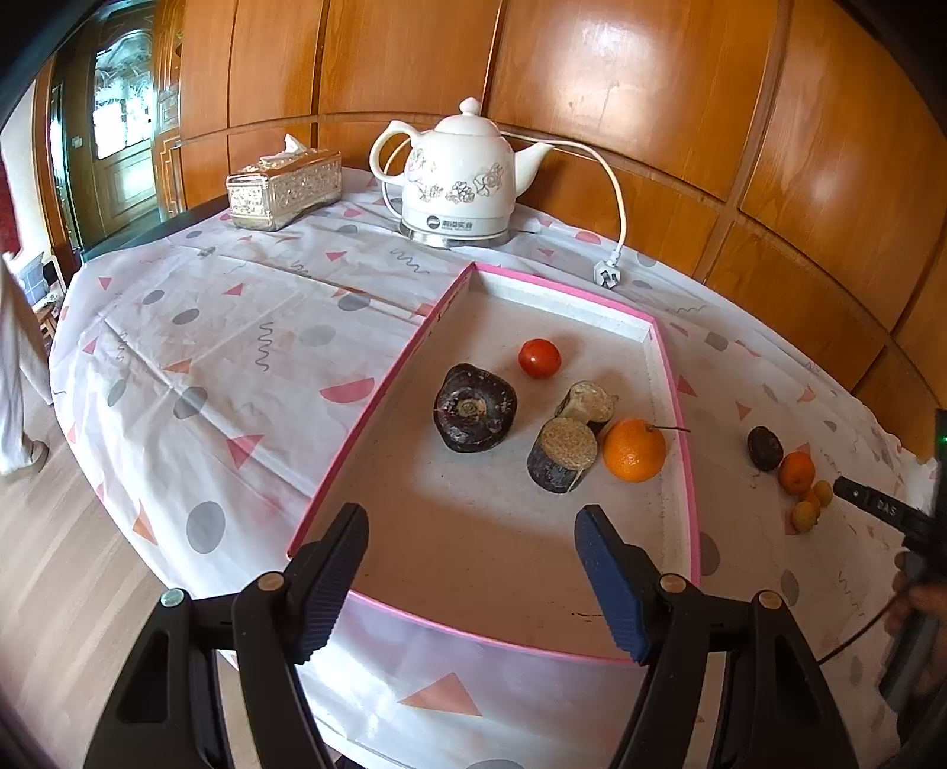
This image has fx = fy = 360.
(1) Seen through the back of a slide of this image, which side holds the orange at (633,447), right or left?
[A] right
[B] left
Solution: [B] left
(2) A card covers exactly one half of the image, left or right. Which half must it be if the orange at (633,447) is showing?
[A] left
[B] right
Solution: [A] left
(3) Would a gripper entering from the left border of the photo reach the silver tissue box at (274,190) sooner than one entering from the right border?
[A] yes
[B] no
Solution: [A] yes
